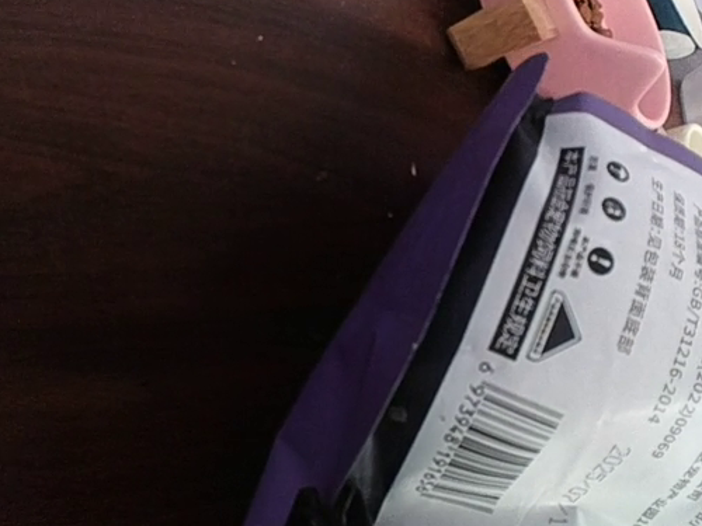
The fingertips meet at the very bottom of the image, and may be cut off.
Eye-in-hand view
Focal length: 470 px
the pink bowl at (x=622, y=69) distance along gripper axis: 0.099m.
the pink bowl horizontal side vs hand: Right.
